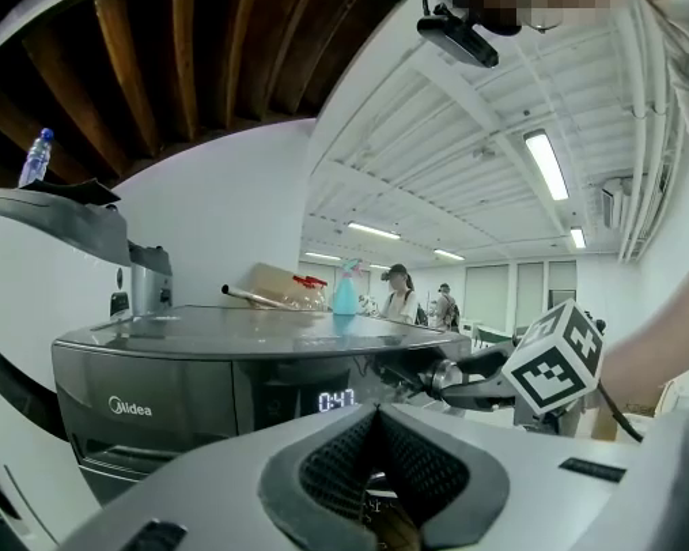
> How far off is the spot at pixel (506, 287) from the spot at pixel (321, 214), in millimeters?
approximately 4414 millimeters
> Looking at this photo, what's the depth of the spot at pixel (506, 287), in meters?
approximately 3.801 meters
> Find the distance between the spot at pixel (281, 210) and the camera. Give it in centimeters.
approximately 172.0 centimeters
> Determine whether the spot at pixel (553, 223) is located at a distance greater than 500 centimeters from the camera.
no
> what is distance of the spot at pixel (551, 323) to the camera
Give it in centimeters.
approximately 12.7 centimeters
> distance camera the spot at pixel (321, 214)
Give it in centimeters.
approximately 429.4 centimeters
